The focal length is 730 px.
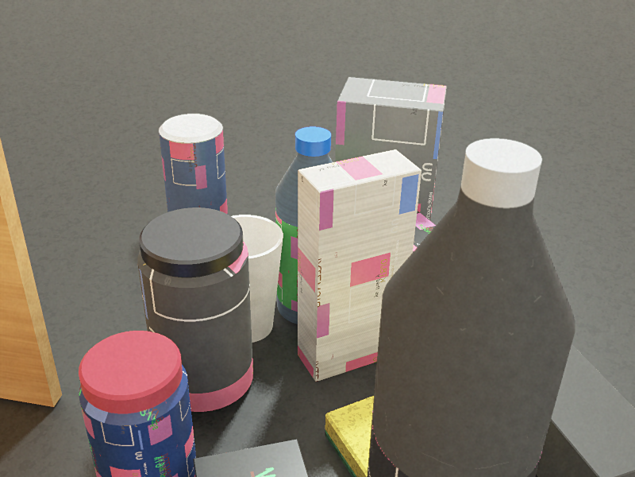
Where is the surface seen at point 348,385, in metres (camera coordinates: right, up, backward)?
(0.027, -0.125, -0.618)

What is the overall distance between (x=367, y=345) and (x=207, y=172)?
26.2 cm

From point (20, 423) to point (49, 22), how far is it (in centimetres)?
107.6

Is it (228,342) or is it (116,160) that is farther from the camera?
(116,160)

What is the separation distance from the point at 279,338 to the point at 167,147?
0.766 ft

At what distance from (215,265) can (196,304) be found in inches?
1.29

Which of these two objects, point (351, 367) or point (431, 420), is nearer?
point (431, 420)

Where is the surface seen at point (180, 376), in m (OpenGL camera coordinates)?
(-0.084, -0.085, -0.448)

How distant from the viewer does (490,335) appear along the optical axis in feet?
0.982

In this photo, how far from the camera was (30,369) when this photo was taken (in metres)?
0.569

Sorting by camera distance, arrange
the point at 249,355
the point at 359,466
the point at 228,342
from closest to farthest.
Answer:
1. the point at 359,466
2. the point at 228,342
3. the point at 249,355

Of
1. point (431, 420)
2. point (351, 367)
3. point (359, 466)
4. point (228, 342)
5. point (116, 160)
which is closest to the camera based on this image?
point (431, 420)

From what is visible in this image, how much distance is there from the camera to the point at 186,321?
0.532m

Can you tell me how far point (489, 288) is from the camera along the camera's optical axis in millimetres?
298

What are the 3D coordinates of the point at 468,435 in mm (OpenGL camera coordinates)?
(67, -87, -322)

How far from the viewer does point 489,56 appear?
131.9 cm

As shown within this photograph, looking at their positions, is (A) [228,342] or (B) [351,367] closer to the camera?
(A) [228,342]

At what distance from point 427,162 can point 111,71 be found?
715 mm

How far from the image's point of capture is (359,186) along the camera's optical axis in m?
0.532

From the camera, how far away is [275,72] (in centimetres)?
123.2

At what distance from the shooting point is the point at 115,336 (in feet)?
1.520

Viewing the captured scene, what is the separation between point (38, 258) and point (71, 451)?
10.84 inches

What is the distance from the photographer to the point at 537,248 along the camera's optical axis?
0.304 meters
